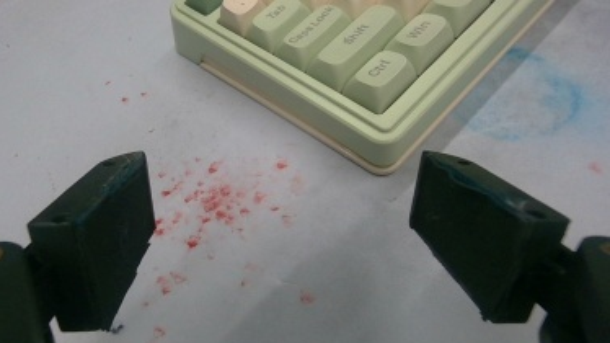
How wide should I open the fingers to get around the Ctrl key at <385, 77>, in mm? Best guess: 23 mm.
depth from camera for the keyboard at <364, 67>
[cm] 13.2 cm from the camera.
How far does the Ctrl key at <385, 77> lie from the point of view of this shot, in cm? It's about 12.6 cm away.
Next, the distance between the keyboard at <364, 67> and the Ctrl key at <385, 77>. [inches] Around 0.4 in, point to point.
